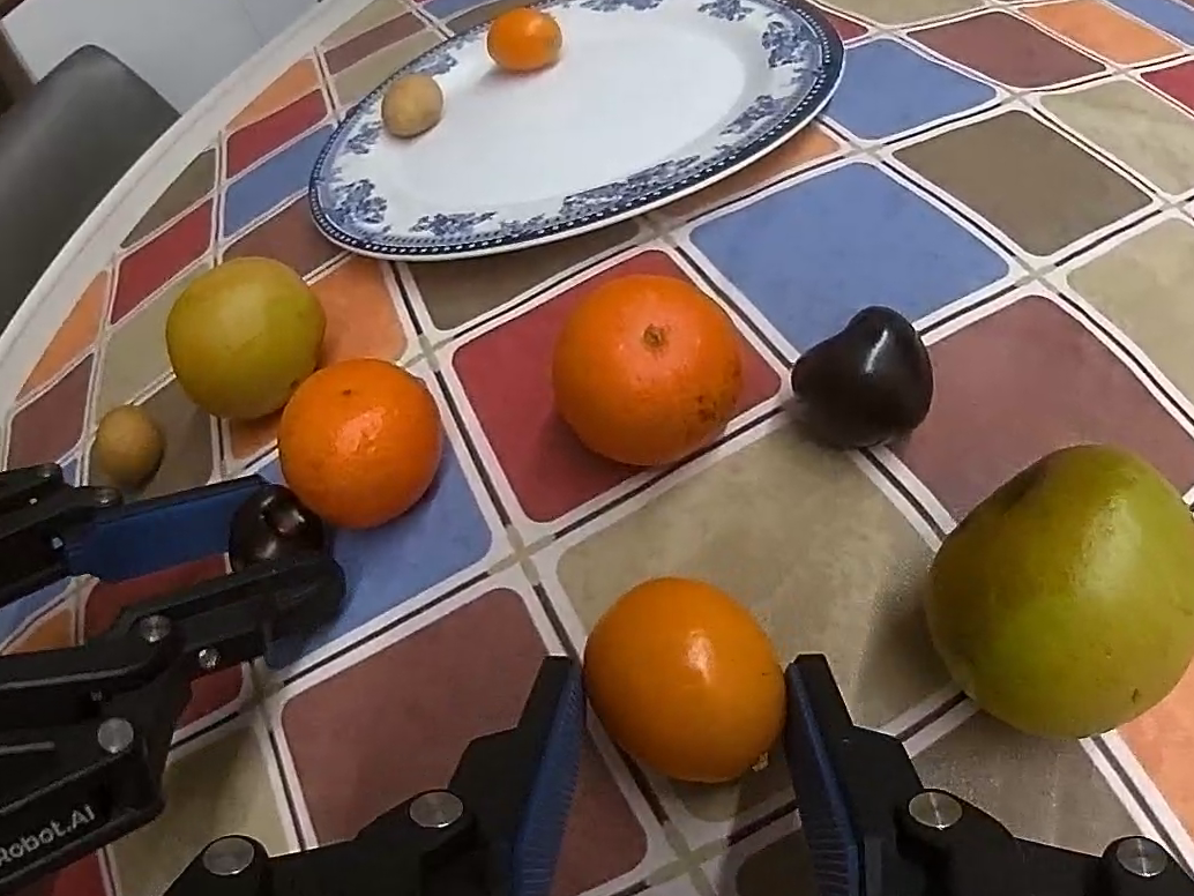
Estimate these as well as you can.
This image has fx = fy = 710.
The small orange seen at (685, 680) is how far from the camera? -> That's 10.7 cm.
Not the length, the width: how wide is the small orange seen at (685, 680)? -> Roughly 3.6 cm.
